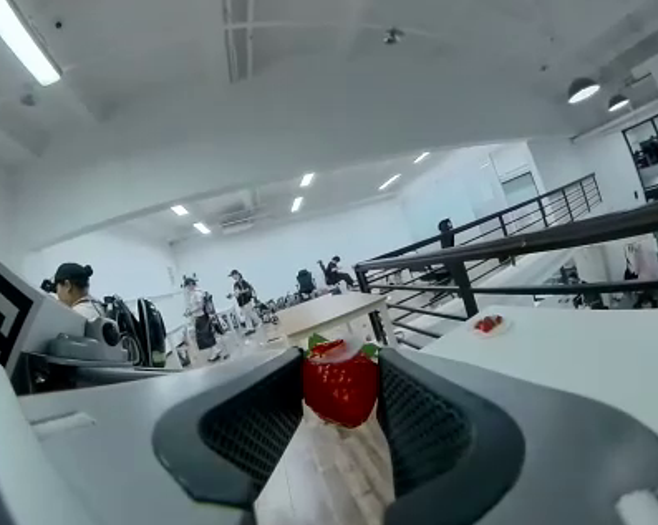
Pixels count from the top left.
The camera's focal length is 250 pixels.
Point (425, 83) or point (387, 242): which one is nearer the camera?
Point (425, 83)
Point (522, 28) — depth?
~2.16 metres
How far from point (300, 262) is point (277, 90)?
~5.22 metres
I'd like the distance from the camera to point (277, 90).
~2.51 metres
How far away does point (300, 262) sit from the point where this was shot?
~7.32 metres
Tell me how far into the scene point (391, 333) sits, measured from the camera.
~2.01 metres
Where along the depth axis is point (498, 40), counting from the camera?
~2.48 metres
